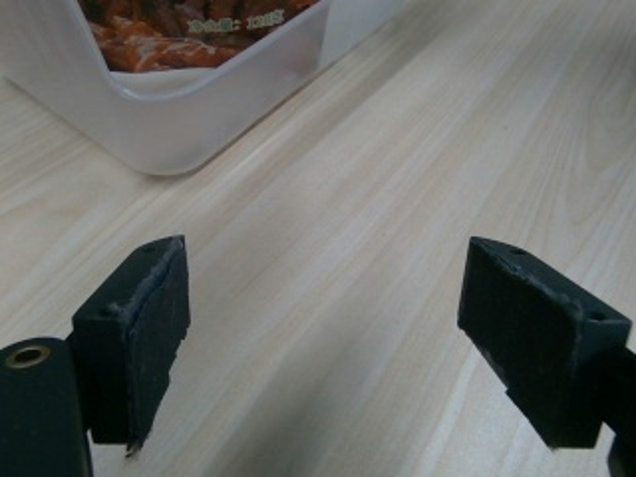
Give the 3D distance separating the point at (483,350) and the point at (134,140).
~13.8 cm
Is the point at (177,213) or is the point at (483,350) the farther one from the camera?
the point at (177,213)
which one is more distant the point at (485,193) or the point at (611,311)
the point at (485,193)
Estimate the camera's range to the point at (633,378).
~7.0 cm
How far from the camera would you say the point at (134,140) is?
~15.9 cm
